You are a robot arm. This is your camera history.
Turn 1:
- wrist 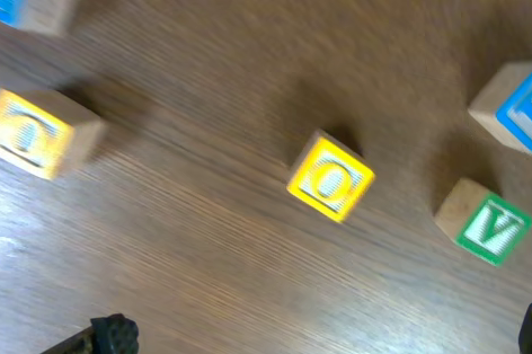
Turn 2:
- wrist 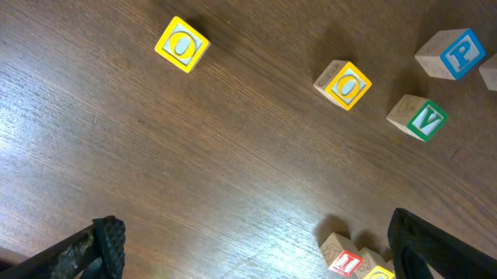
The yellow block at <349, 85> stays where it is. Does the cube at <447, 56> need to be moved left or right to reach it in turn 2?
left
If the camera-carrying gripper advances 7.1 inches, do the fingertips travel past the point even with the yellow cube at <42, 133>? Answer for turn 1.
yes
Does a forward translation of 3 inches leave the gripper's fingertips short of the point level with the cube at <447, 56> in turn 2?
yes
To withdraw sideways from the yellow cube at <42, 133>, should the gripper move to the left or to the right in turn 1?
right
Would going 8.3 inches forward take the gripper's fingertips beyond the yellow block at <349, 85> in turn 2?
yes
